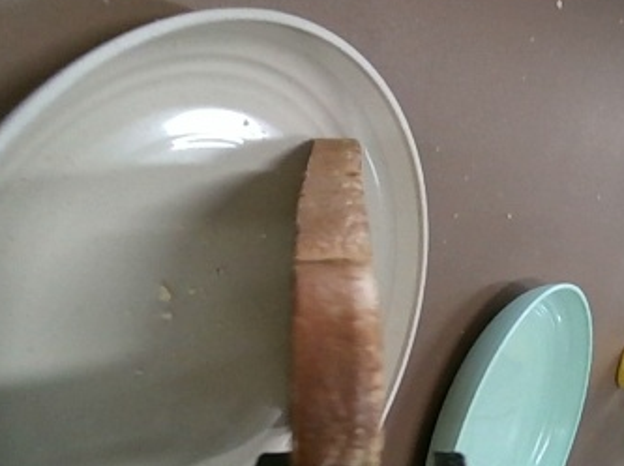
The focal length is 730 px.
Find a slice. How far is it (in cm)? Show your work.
Pixel: (336, 322)
Edge pixels: (289, 396), (383, 396)
Apparent size = 383 − 289 = 94 px
Real size ≈ 1.9 cm
Depth = focal length × real size / apparent size = 730 × 1.9 / 94 = 14.8 cm
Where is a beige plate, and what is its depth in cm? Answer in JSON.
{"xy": [45, 322], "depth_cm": 18.8}
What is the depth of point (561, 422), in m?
0.538
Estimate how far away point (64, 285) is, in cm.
19.0
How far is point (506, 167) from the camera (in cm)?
41.0
